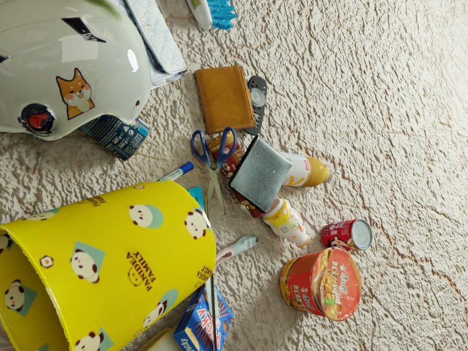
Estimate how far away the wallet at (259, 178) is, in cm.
88.9
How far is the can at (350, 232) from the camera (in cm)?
101.5
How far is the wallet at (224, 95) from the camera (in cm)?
93.9
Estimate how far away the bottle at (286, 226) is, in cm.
95.2
